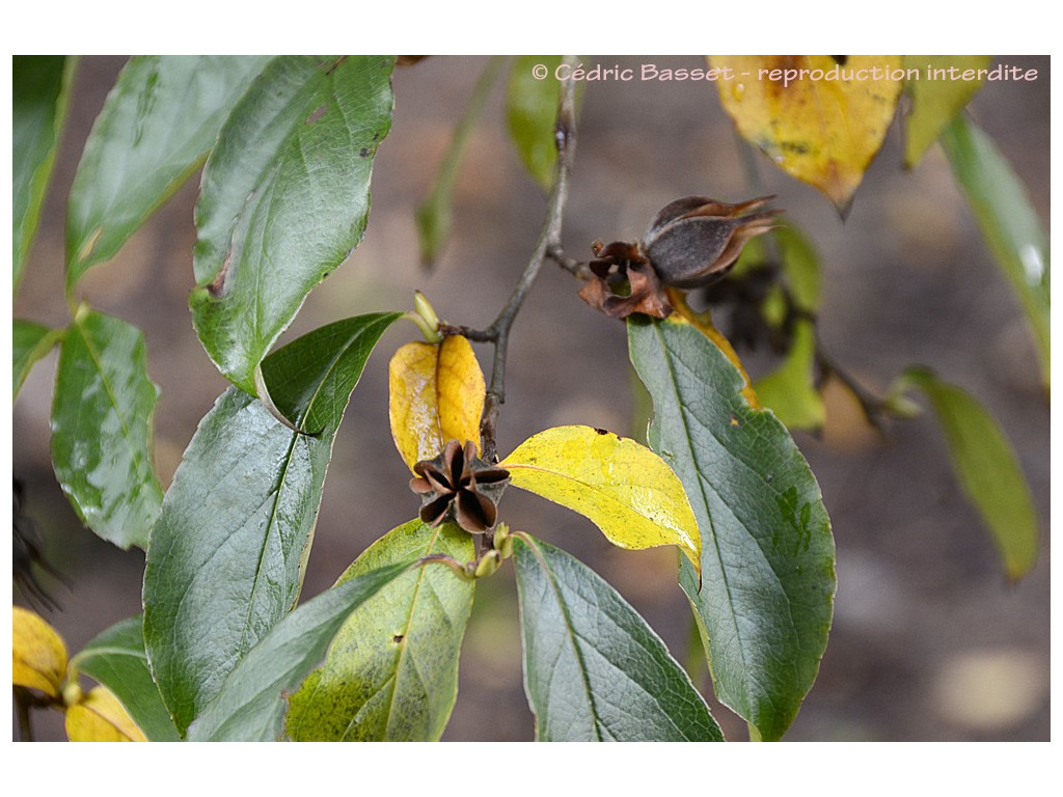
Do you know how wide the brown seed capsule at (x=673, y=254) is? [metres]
0.011 m
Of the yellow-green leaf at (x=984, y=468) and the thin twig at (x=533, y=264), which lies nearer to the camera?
The thin twig
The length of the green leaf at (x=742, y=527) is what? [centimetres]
5.7 cm
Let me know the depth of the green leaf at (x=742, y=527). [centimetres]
19.6 cm
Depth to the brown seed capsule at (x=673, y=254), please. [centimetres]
20.2 cm
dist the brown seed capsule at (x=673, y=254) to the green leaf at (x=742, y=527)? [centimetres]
4.0 cm
